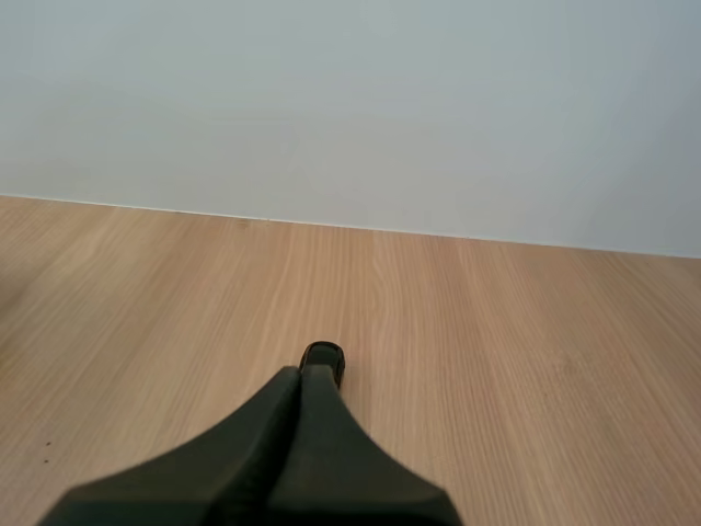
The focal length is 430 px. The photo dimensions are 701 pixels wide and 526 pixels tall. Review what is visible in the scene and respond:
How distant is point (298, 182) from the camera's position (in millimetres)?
408

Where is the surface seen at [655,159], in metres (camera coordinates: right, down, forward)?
(0.274, -0.098, 0.380)

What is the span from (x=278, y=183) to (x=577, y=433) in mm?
317

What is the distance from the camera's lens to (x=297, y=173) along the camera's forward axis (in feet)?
1.320

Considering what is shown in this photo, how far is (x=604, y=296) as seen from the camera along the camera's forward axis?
37.3 centimetres

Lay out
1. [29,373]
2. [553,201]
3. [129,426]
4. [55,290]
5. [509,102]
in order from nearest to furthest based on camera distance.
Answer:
[129,426], [29,373], [55,290], [509,102], [553,201]

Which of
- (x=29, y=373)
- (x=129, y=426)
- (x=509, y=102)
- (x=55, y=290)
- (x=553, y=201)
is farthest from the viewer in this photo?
(x=553, y=201)

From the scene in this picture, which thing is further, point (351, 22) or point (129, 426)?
point (351, 22)

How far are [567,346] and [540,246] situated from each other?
14.4 cm

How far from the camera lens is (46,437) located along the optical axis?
0.750 ft

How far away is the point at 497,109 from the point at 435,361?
220mm

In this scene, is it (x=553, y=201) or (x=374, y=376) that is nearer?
(x=374, y=376)

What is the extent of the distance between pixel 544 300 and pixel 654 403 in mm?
109

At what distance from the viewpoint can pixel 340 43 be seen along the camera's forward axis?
33.4 centimetres

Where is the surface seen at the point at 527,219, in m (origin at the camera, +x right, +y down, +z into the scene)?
(0.174, -0.048, 0.422)

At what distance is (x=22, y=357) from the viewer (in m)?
0.271

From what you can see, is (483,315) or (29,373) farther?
(483,315)

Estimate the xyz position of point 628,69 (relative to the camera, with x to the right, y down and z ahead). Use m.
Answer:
(0.221, -0.159, 0.337)

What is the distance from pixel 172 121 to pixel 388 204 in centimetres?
21.2

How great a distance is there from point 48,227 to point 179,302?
178 mm

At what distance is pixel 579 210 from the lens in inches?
16.31

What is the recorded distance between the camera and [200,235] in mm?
402

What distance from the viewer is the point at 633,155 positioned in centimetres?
37.8
